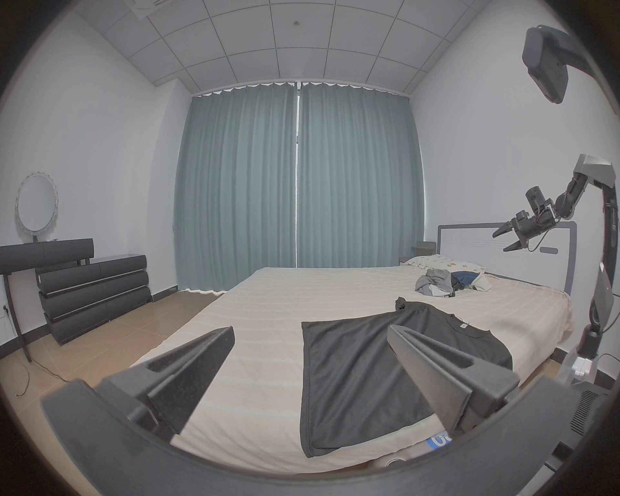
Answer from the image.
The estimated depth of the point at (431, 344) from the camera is 6 cm.
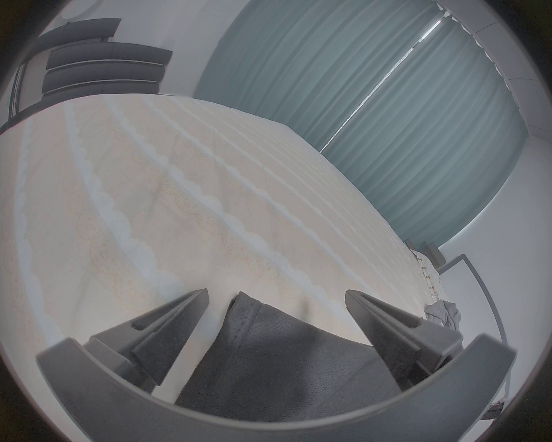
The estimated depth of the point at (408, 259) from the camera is 70 cm.
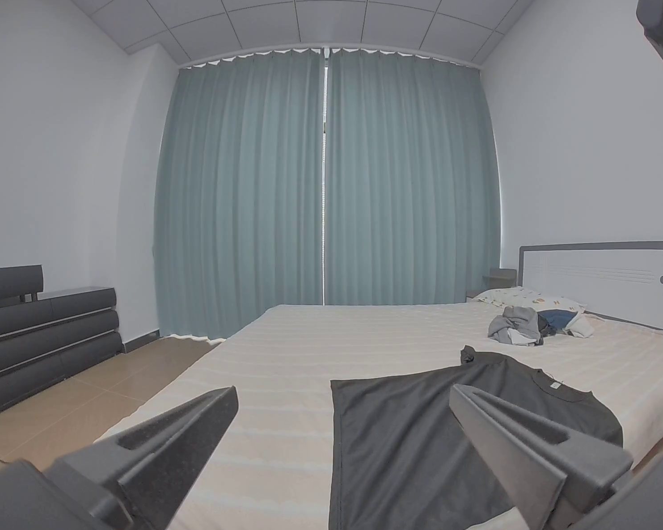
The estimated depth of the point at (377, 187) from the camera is 192 cm.
